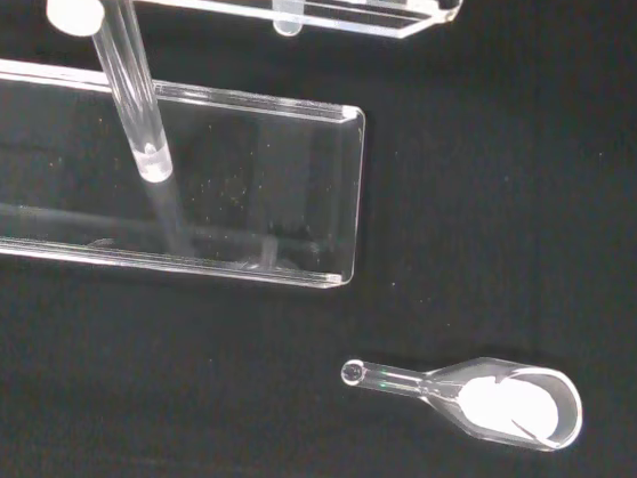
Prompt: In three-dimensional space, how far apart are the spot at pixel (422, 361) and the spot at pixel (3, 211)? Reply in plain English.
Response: Around 20.6 centimetres.

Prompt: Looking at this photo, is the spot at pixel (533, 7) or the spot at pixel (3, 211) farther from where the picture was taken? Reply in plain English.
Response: Probably the spot at pixel (533, 7).

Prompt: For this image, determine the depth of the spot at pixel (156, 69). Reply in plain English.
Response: Close to 36.3 centimetres.

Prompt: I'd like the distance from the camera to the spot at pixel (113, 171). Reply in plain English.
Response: Looks like 34.0 centimetres.

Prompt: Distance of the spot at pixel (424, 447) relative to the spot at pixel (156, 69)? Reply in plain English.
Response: Around 22.9 centimetres, point to point.

